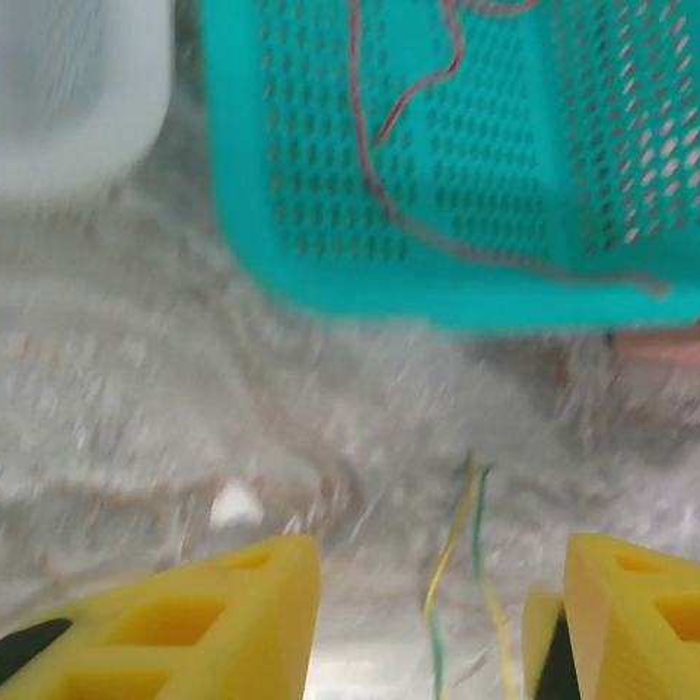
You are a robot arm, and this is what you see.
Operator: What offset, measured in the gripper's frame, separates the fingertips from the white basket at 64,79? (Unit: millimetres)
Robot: left 125 mm, up 72 mm and forward 137 mm
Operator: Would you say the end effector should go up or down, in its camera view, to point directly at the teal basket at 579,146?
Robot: up
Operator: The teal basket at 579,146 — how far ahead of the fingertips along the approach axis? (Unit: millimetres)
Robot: 304 mm
